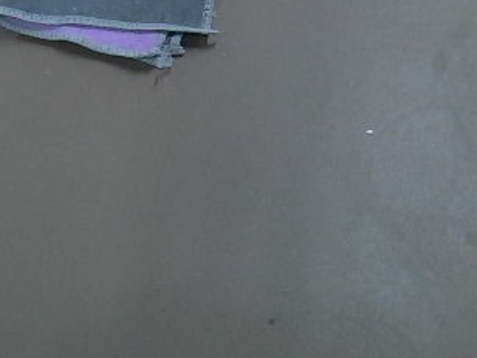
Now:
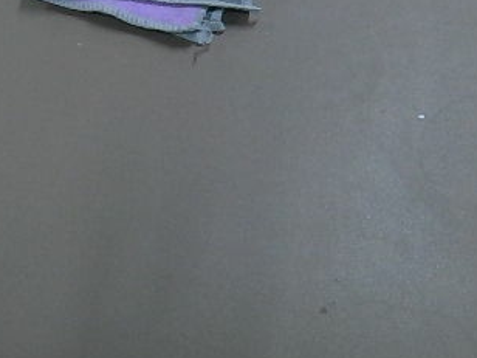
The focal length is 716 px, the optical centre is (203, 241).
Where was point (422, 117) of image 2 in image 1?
[370, 131]
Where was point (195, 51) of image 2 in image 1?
[157, 75]
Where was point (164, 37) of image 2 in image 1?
[127, 62]
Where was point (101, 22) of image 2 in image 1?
[68, 49]
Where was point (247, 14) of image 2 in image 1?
[205, 37]
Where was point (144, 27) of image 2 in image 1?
[108, 53]
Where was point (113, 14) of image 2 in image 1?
[79, 43]
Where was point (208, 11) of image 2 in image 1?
[168, 36]
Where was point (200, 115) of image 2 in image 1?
[160, 137]
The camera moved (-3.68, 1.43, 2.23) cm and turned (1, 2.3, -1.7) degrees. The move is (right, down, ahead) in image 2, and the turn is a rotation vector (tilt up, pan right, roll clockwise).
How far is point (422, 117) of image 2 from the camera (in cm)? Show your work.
Match in image 1: (370, 131)
Lens distortion: small
Without the rotation = (370, 131) rotated by (-1, -2.3, 1.7) degrees = (343, 149)
Shift in x = 343 − 422 = -79 px
Pixels from centre = 343 − 203 = 140 px
Depth = (focal length × move right − pixels from centre × move ahead) / shift = (716 × (-3.68) − 140 × 2.23) / (-79) = (-2634.88 − 312.2) / (-79) = -2947.08 / (-79) = 37.3 cm
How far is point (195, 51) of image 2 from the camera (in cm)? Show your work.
Match in image 1: (157, 75)
Lens distortion: small
Without the rotation = (157, 75) rotated by (-1, -2.3, 1.7) degrees = (133, 86)
Shift in x = 133 − 195 = -62 px
Pixels from centre = 133 − 203 = -70 px
Depth = (focal length × move right − pixels from centre × move ahead) / shift = (716 × (-3.68) − (-70) × 2.23) / (-62) = (-2634.88 − (-156.1)) / (-62) = -2478.78 / (-62) = 40.0 cm
